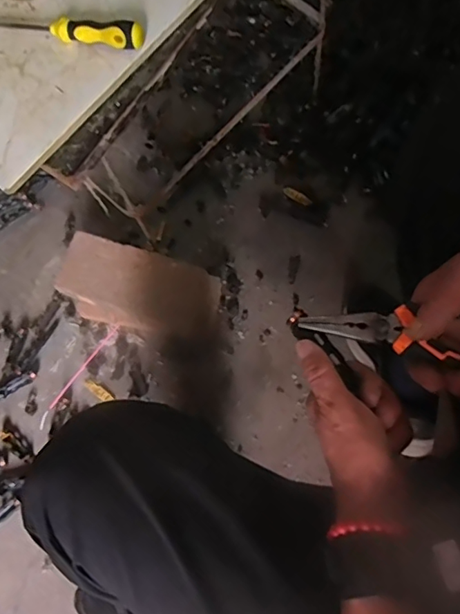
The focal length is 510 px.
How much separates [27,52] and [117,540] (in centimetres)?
40.6

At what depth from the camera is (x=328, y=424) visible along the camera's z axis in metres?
0.340

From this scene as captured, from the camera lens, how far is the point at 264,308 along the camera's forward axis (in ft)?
2.680

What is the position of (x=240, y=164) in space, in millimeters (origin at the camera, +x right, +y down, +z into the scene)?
(17, -245, 882)

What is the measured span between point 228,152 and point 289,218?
0.520 feet

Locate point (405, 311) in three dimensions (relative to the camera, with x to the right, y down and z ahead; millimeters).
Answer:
(122, 3, 358)

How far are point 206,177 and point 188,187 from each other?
0.035m

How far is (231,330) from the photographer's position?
811 millimetres

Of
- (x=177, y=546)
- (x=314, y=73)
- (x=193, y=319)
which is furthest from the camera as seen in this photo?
(x=314, y=73)

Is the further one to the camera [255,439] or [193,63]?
[193,63]

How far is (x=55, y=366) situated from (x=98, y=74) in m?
0.511

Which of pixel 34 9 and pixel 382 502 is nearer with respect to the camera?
pixel 382 502

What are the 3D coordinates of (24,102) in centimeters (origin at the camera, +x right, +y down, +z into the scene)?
(-17.5, -17.4, 43.8)

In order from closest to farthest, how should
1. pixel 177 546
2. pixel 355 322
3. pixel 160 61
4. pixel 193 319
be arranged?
1. pixel 177 546
2. pixel 355 322
3. pixel 160 61
4. pixel 193 319

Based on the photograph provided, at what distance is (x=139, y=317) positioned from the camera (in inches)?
29.63

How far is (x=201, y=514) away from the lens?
33.5cm

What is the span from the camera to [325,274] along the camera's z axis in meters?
0.820

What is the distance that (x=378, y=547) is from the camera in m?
0.306

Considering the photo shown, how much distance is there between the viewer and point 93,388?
804mm

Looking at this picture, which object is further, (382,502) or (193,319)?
(193,319)

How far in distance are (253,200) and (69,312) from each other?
0.357 metres

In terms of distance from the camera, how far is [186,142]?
0.897 m

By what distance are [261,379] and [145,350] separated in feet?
0.620
